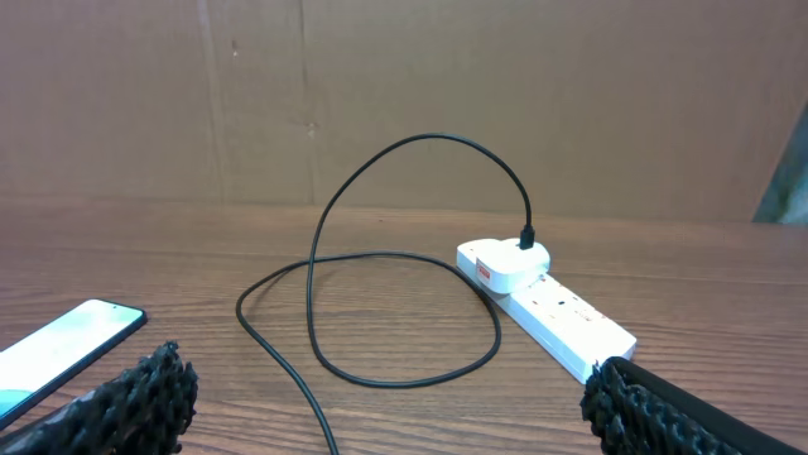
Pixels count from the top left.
Query: In which lateral direction, left or right, does the phone sit relative to the gripper? Tell me briefly.
Result: Hmm, left.
Query: What is the forward (approach-axis) distance from the jaw tips to the phone in mm? Roughly is fine. Tell me briefly.
Result: Approx. 193 mm.
